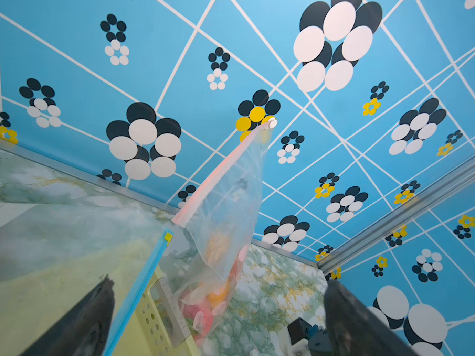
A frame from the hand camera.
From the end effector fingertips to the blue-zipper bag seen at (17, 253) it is 37.3 centimetres.
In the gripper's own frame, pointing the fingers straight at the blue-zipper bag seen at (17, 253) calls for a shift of 28.2 centimetres to the left and 17.0 centimetres down.
